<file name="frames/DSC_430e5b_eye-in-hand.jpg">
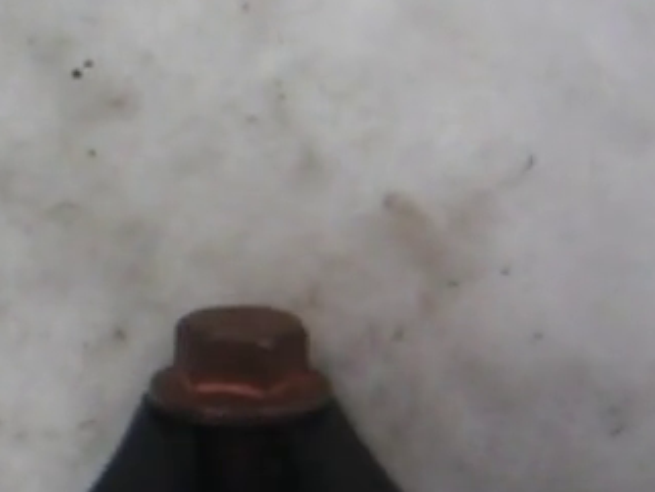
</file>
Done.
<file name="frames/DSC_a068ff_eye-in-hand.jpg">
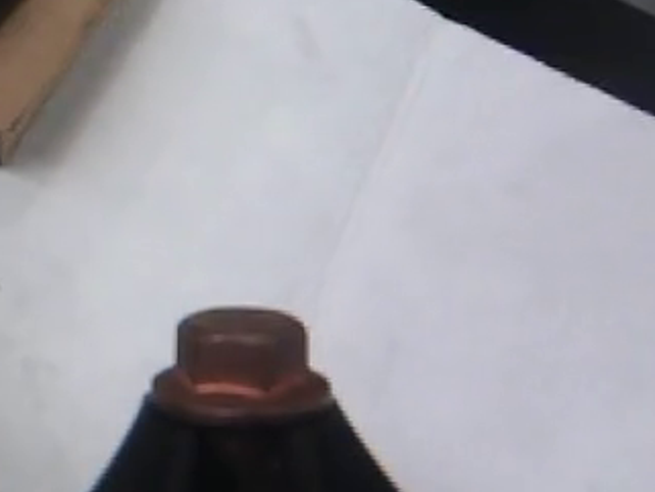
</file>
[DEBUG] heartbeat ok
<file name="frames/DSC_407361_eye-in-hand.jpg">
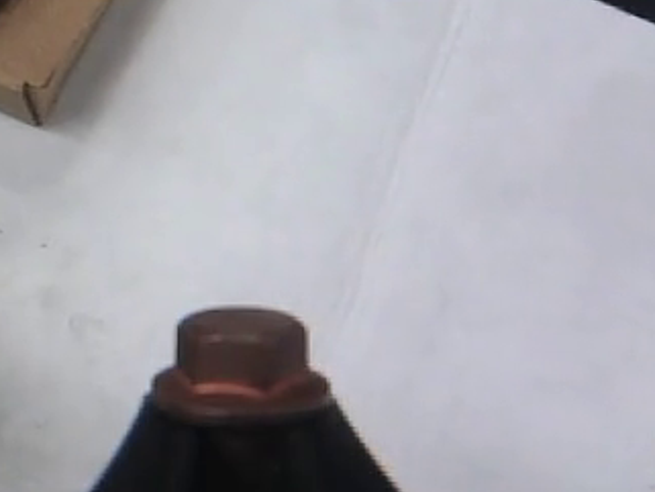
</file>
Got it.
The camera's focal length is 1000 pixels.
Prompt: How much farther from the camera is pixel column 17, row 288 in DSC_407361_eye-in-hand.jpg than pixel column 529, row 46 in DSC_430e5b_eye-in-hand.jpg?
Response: 26.2 cm

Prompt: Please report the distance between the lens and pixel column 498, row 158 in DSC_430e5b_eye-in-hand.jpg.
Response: about 12.6 cm

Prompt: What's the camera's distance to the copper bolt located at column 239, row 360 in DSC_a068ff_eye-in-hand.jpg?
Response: about 11.1 cm

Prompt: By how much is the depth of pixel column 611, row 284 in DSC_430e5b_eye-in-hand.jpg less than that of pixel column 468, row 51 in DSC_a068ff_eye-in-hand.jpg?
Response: 34.5 cm

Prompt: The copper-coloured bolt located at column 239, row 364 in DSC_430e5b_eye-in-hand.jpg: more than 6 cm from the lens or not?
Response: yes

